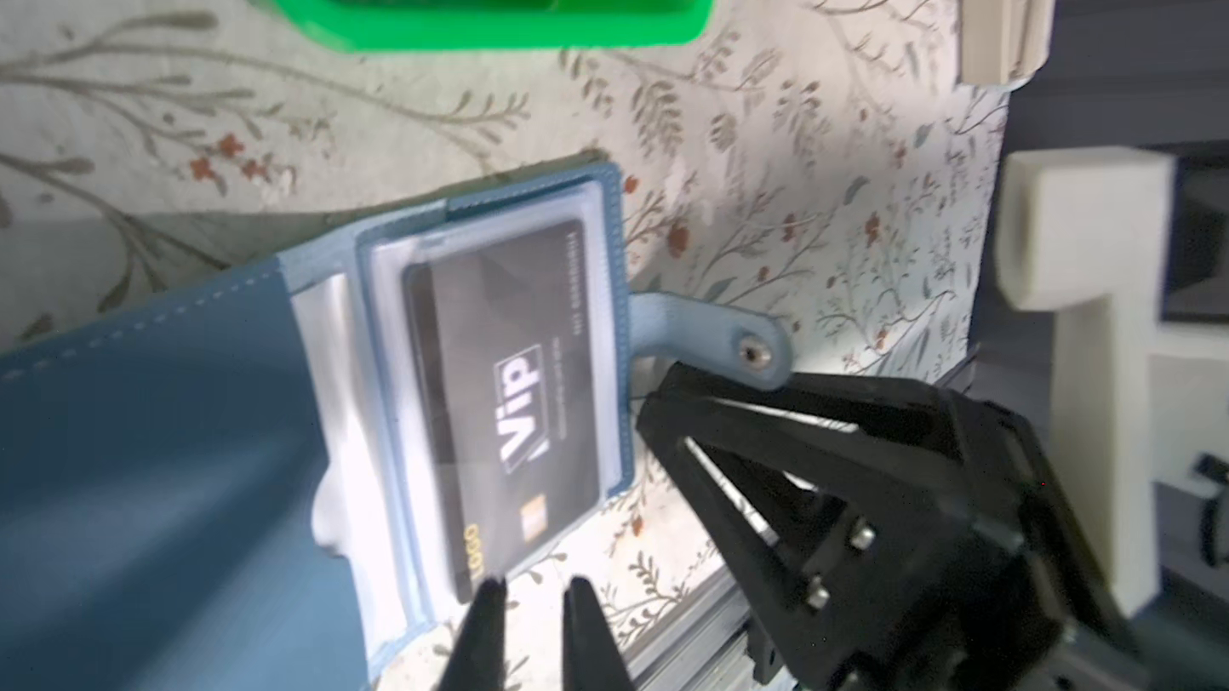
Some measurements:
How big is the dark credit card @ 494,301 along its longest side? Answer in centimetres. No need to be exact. around 8 cm
